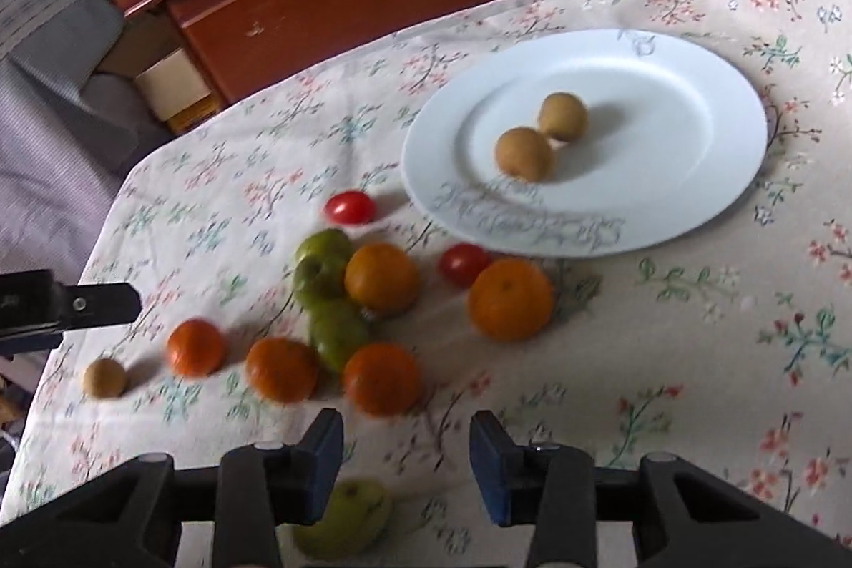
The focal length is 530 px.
The position of the brown fruit at x=105, y=378, relative to the green fruit at x=350, y=520 in the camera's left/right, up/down and forward/back directions, is 15.9 cm left, 2.7 cm up and 11.2 cm forward.
In image terms, the vertical direction the bigger orange at x=510, y=299 must move to reach the green fruit at x=350, y=520 is down.
The bigger orange at x=510, y=299, compared to the green fruit at x=350, y=520, appears on the right side in the image.
